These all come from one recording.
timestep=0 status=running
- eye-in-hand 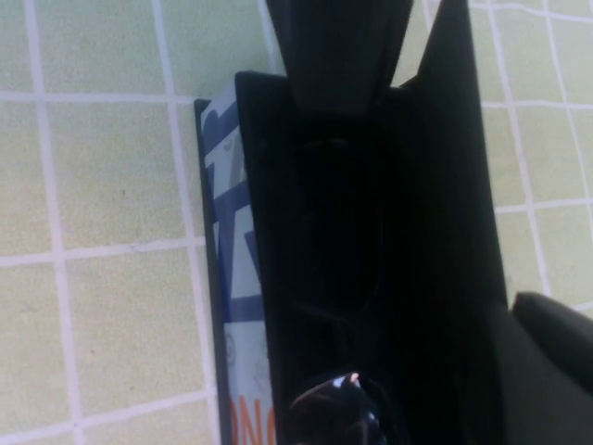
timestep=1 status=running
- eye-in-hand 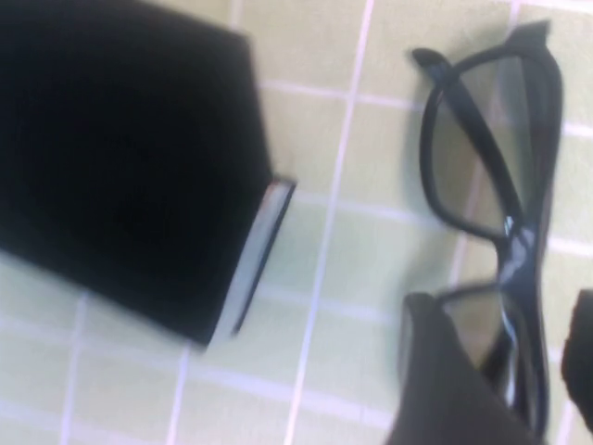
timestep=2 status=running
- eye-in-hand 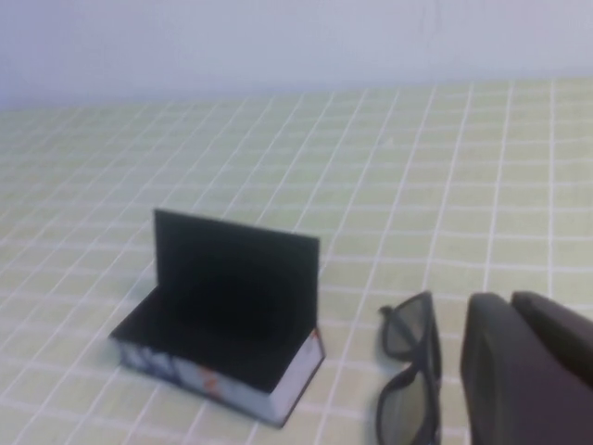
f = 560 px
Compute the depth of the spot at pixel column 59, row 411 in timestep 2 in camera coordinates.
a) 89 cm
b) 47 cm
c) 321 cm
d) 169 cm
b)
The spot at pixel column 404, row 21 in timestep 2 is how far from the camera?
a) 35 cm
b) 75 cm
b)
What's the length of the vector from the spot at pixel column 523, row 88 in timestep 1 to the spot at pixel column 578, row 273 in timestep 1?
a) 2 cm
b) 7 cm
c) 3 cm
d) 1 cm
b)
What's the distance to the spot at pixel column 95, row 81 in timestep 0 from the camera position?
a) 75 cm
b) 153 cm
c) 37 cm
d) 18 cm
d)
